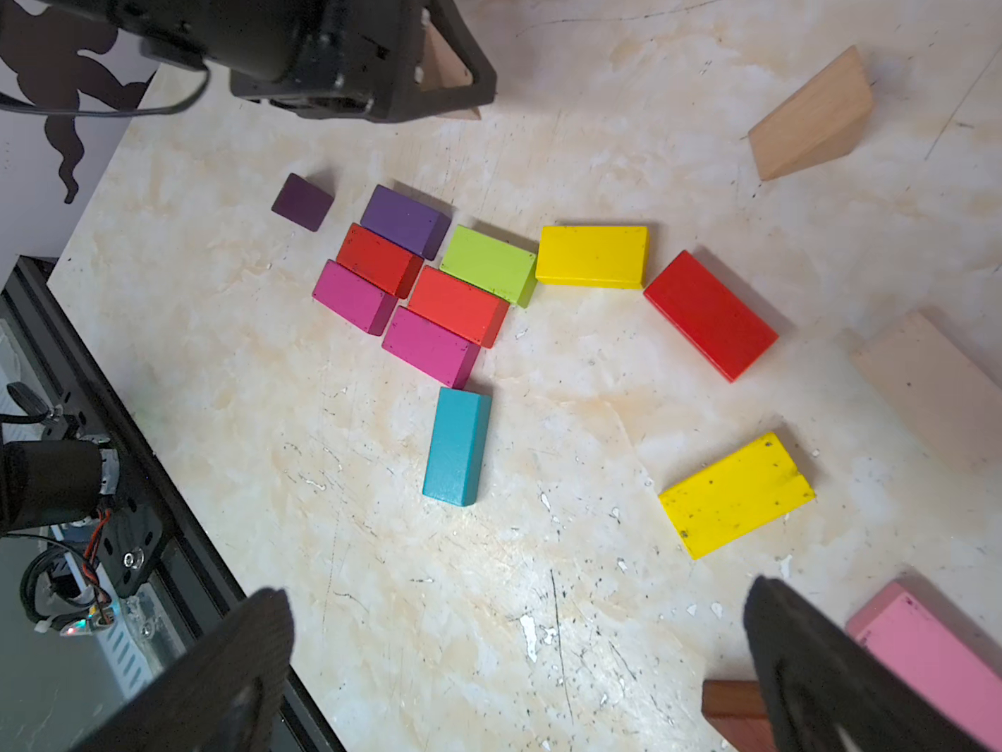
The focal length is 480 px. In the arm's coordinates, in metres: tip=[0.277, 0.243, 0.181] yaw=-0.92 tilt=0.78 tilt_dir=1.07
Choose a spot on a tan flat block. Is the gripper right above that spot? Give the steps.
Tan flat block: pixel (940, 386)
Where the gripper would land: (640, 519)
Offset right in the picture ≈ 0.128 m
Offset up in the picture ≈ 0.056 m
Picture right, in the arm's axes = (cos(yaw), sin(yaw)) = (cos(-0.92), sin(-0.92)) = (0.606, -0.796)
Picture up, in the arm's axes = (-sin(yaw), cos(yaw)) = (0.796, 0.606)
Move = offset right · picture right + offset up · picture up = 0.128 · (0.606, -0.796) + 0.056 · (0.796, 0.606) = (0.122, -0.068) m
Target = tip + move = (0.277, 0.243) + (0.122, -0.068) = (0.399, 0.175) m
Distance to move = √(0.122² + (-0.068)²) = 0.140 m
Lined up (within 0.02 m)? 0.140 ≥ 0.02, so no
